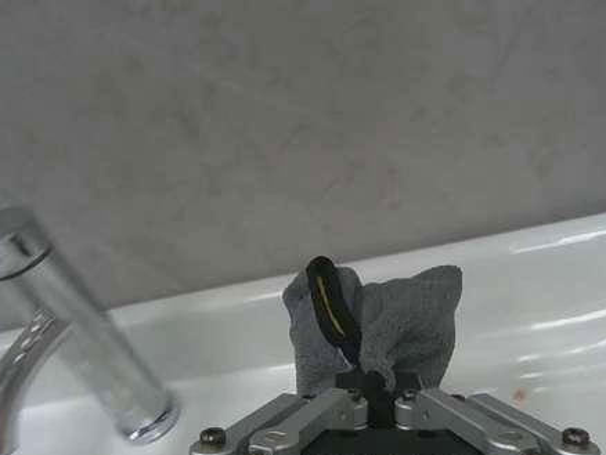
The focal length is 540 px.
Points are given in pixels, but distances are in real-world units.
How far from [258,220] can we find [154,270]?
0.323 feet

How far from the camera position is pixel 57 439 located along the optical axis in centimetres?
44.4

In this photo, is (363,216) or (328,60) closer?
(328,60)

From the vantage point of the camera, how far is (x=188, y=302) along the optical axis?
1.408ft

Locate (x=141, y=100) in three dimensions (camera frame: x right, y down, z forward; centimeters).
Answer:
(-10.3, -8.2, 36.3)

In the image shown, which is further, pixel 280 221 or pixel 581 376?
pixel 280 221

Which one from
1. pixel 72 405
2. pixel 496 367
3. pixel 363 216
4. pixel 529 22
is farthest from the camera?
pixel 72 405

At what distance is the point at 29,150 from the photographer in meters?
0.392

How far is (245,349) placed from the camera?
1.396 ft

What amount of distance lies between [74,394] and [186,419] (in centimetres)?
11.8

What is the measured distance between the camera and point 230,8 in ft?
1.075

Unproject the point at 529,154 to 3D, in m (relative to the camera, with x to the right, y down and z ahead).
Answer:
(0.149, -0.048, 0.349)

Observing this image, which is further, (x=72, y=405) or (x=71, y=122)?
(x=72, y=405)

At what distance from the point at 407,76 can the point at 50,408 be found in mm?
401

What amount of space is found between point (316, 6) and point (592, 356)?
0.279 metres

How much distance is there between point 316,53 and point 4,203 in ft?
0.847

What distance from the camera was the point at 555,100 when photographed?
329 millimetres

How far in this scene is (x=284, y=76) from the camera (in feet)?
1.128

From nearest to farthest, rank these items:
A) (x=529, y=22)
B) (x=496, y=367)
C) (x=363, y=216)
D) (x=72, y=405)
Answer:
(x=529, y=22)
(x=496, y=367)
(x=363, y=216)
(x=72, y=405)

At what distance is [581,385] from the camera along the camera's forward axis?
32.2 cm

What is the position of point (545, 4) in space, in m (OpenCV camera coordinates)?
(0.138, -0.127, 0.304)

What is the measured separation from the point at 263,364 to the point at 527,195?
23.6 centimetres

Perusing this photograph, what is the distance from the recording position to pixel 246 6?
0.326 meters
